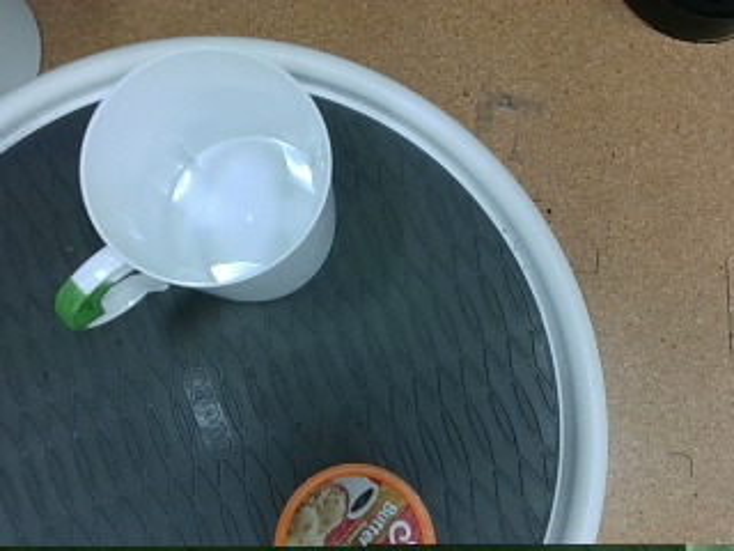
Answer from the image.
Could you check which is nearer to the camera, the point at <368, 508> or the empty cup at <212, 180>?
point at <368, 508>
What's the distance from my viewpoint to the point at <707, 214> (cm)? Number only.
46.8
For this photo, is the point at <629, 425> or the point at <258, 242> closer to the camera?
point at <258, 242>
Is the point at <47, 359> more distant from the camera than 20 cm? Return a boolean.
true
The point at <175, 230> is how far from the camera (cm)? Number only.
26.4
